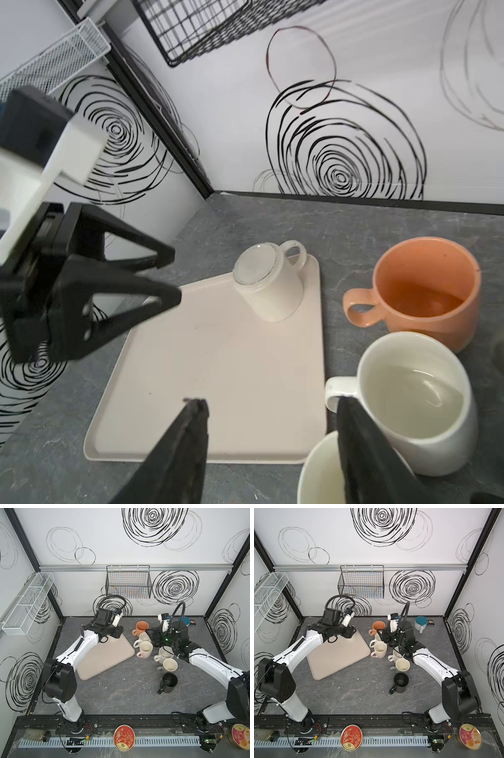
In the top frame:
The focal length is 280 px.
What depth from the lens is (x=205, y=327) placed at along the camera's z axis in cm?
48.4

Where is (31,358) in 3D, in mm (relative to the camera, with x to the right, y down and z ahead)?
(-138, 63, 188)

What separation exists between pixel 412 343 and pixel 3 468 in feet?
2.269

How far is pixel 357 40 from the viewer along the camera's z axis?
0.355 m

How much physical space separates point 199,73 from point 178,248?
35.6 cm

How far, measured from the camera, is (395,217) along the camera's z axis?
429mm

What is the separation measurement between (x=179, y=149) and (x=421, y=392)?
72.2 cm

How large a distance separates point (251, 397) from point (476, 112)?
1.436 ft

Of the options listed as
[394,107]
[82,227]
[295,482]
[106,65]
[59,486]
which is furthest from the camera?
[106,65]

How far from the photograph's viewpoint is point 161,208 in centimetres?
77.5

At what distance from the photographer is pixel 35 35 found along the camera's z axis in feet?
1.823

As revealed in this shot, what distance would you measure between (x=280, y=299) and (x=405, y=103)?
0.305 meters

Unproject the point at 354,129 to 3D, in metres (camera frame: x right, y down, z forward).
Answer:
(0.167, -0.187, 0.447)

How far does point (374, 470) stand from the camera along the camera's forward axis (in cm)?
6.1

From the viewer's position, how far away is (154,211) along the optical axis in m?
0.762

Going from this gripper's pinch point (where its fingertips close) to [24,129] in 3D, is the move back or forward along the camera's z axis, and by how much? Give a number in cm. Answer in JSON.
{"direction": "forward", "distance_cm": 6.1}

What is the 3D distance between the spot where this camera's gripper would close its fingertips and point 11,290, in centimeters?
15.7

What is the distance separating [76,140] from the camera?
162 mm

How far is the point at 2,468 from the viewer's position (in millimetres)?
521

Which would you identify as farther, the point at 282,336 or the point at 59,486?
the point at 59,486

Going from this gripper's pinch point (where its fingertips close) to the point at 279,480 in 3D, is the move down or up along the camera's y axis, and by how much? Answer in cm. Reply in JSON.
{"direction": "down", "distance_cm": 17.5}

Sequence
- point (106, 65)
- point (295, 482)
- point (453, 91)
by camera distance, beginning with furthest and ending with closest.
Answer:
1. point (106, 65)
2. point (453, 91)
3. point (295, 482)

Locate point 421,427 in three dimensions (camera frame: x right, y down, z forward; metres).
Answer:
(0.164, 0.158, 0.261)

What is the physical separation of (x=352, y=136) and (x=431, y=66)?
14.5 cm

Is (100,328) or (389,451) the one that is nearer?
(389,451)

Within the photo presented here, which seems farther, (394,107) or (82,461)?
(82,461)

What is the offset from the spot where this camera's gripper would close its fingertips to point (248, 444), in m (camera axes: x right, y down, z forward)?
(-0.010, 0.161, 0.240)
